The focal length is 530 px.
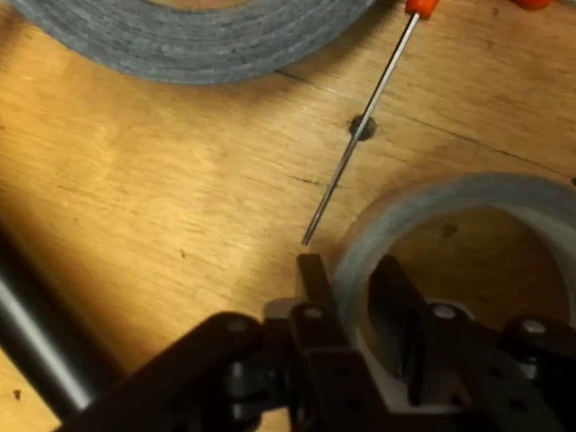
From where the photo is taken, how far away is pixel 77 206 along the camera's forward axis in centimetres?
21.2

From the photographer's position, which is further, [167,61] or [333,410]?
[167,61]

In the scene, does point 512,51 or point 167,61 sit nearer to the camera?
point 167,61

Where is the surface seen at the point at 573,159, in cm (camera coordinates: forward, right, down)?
(19.1, 9.9, -2.0)

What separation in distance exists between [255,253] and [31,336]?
3.32 inches

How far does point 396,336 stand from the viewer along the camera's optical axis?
0.472 feet

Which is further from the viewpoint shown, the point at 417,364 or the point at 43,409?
the point at 43,409

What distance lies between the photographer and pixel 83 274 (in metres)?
0.213

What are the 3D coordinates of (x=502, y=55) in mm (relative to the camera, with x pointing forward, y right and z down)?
(191, 74, -56)

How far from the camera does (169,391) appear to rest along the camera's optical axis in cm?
9.6

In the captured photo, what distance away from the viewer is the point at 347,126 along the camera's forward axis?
19.9 centimetres

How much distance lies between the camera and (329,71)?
0.198 m

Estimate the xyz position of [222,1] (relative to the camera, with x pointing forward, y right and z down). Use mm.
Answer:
(148, -18, -60)

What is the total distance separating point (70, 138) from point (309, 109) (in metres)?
0.097

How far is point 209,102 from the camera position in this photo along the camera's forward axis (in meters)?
0.204

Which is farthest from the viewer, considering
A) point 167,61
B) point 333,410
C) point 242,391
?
point 167,61

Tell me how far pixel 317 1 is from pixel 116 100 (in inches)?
3.70

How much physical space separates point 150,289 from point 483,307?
127 millimetres

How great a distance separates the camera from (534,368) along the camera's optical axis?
0.392ft

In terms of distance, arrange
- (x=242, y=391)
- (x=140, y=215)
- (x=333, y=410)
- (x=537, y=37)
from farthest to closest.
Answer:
(x=140, y=215) > (x=537, y=37) > (x=242, y=391) > (x=333, y=410)

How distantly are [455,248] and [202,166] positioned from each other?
0.326 feet

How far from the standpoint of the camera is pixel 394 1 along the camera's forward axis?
19.4 cm
